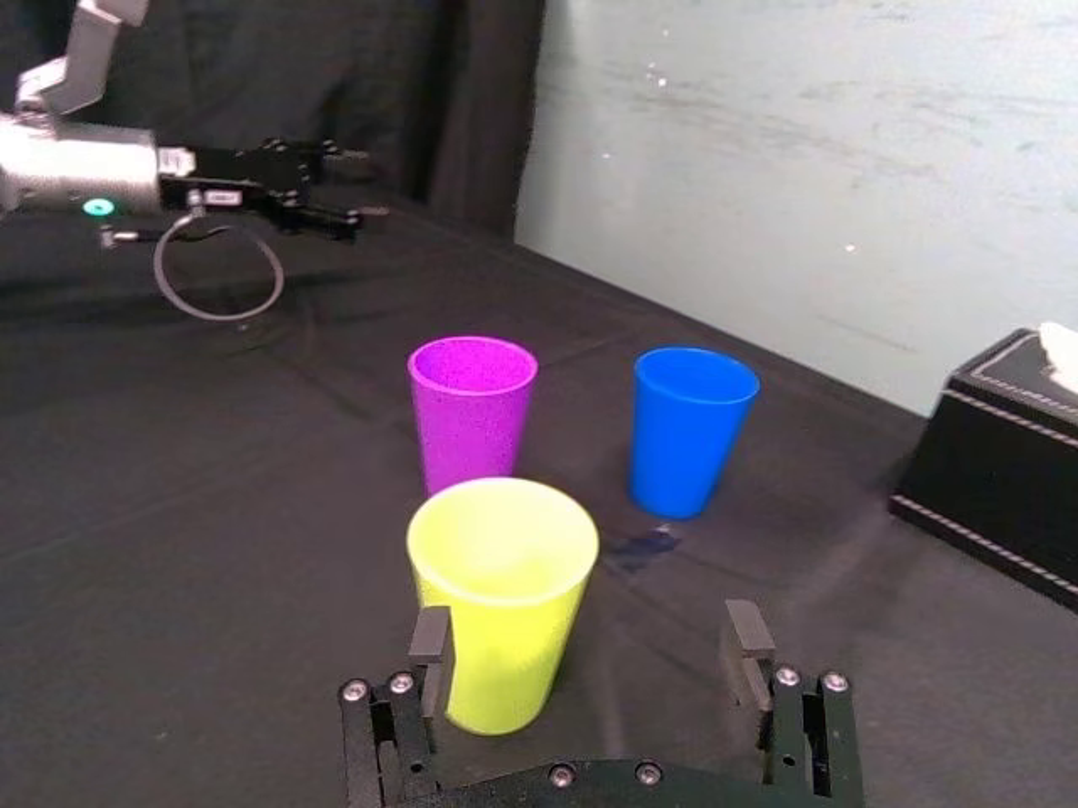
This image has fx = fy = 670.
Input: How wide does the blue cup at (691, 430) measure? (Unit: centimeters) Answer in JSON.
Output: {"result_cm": 5.6}
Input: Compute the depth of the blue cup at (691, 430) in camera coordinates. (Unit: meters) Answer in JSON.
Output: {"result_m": 0.336}
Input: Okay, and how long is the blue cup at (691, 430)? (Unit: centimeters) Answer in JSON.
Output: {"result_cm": 9.6}
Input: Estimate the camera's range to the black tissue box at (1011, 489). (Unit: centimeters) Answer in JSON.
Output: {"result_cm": 34.5}
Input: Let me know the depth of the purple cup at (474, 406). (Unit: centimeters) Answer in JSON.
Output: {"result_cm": 31.4}
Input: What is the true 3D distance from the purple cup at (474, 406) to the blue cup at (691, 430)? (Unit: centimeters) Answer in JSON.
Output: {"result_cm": 11.0}
